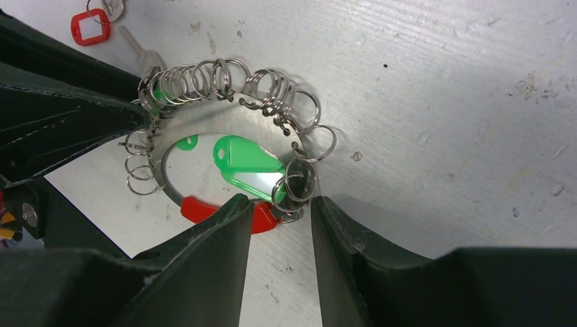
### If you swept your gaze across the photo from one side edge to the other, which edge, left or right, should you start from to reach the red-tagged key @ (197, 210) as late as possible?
right

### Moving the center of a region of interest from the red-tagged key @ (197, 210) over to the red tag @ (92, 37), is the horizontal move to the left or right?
left

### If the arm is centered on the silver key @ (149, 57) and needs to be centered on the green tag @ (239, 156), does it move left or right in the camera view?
right

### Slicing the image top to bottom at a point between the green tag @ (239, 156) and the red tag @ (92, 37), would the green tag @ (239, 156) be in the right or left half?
right

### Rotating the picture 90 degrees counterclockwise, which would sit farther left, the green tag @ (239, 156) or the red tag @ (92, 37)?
the red tag

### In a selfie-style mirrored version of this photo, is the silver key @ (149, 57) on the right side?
yes

